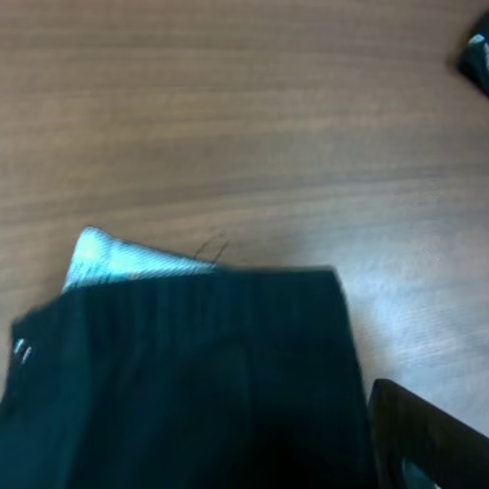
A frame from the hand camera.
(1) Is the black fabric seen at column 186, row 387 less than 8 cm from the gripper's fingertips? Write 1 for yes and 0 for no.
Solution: 0
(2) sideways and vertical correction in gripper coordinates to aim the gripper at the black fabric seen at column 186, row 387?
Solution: 0.4 cm to the right, 14.0 cm down
